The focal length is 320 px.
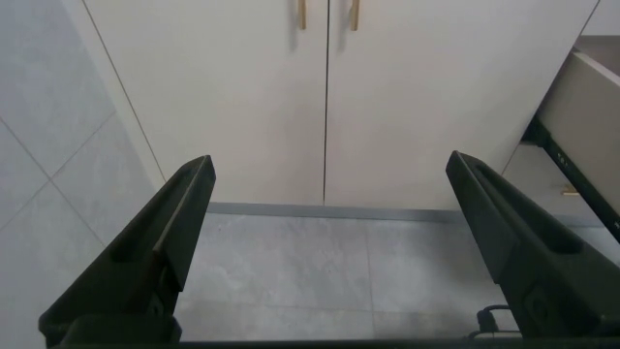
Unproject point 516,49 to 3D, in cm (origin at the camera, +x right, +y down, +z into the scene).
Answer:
(35.4, -21.7, 53.0)

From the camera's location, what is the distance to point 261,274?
861 millimetres

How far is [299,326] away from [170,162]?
508mm

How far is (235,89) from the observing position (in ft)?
2.04

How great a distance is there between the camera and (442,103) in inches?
23.95

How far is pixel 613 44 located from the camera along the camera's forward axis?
0.52 meters

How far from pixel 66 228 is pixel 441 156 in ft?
2.50

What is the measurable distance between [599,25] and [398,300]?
2.192 feet

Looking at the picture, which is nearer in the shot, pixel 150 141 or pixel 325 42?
pixel 325 42

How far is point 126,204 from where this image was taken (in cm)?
73.7

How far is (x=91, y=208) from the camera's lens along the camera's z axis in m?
0.63

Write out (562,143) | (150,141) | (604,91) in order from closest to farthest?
(604,91) → (562,143) → (150,141)

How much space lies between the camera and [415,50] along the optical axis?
1.775 ft

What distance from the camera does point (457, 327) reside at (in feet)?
2.45

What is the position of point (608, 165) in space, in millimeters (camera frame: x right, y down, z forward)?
(449, -19, 465)

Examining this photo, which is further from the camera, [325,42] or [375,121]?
[375,121]

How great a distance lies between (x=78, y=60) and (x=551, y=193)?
1.06 metres

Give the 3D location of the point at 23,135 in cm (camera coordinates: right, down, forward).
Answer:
(-44.0, -6.6, 48.7)

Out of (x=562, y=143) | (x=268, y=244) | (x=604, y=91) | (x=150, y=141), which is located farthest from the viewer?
(x=268, y=244)

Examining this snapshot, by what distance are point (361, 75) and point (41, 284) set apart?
66.6 centimetres

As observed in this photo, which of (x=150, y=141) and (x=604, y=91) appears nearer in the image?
(x=604, y=91)

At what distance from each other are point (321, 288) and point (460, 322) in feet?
1.14

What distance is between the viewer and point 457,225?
0.94 metres
